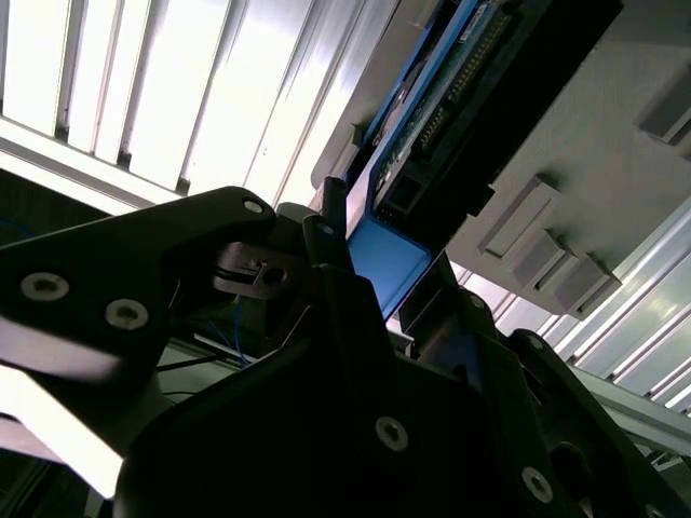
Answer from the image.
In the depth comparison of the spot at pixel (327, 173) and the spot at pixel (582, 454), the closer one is the spot at pixel (582, 454).
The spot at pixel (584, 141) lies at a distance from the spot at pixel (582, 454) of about twenty-one centimetres.
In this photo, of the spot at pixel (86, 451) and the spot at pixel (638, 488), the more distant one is the spot at pixel (638, 488).
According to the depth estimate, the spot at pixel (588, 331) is thirty-two centimetres from the camera.
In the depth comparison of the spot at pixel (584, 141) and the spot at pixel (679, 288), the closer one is the spot at pixel (584, 141).
